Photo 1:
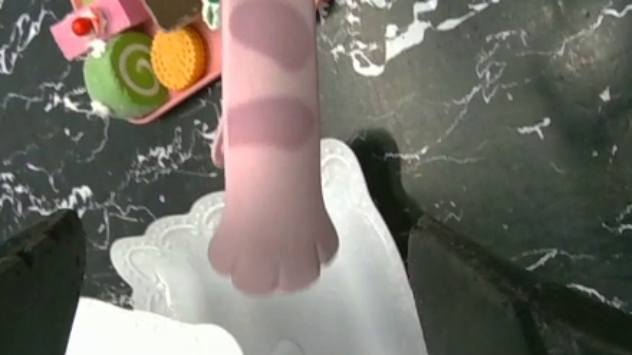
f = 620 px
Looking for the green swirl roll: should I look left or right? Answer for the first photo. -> Left.
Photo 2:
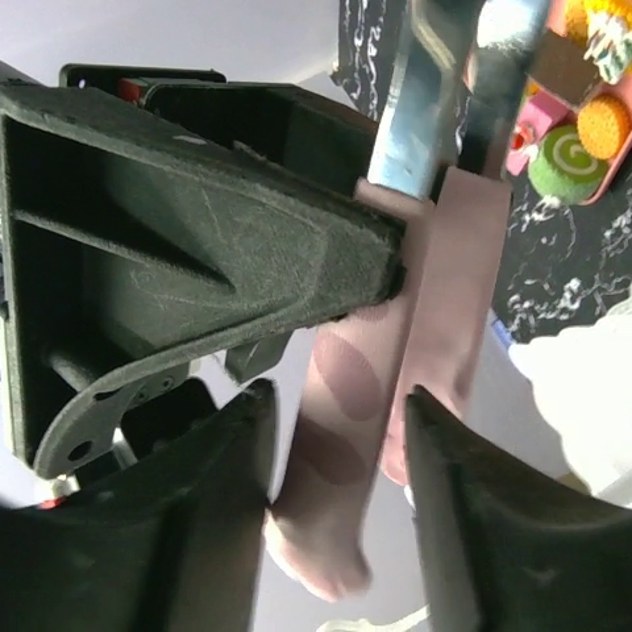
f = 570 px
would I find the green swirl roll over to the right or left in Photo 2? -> Right.
